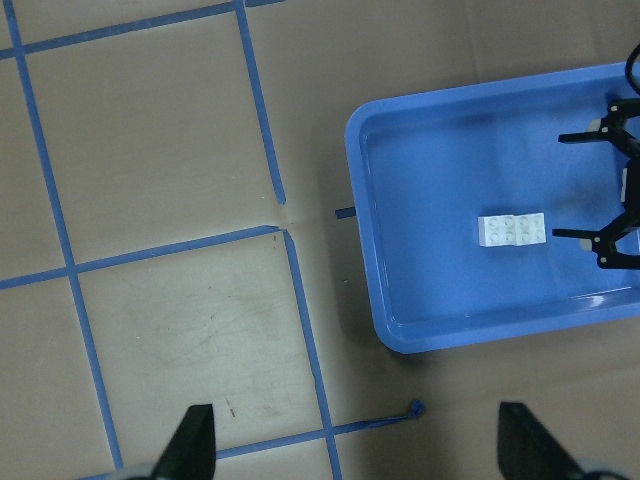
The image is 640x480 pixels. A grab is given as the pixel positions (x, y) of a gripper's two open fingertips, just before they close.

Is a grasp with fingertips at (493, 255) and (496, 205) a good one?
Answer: Yes

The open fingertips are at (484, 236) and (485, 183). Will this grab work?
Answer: No

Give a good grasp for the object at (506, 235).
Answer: [[507, 205], [507, 253]]

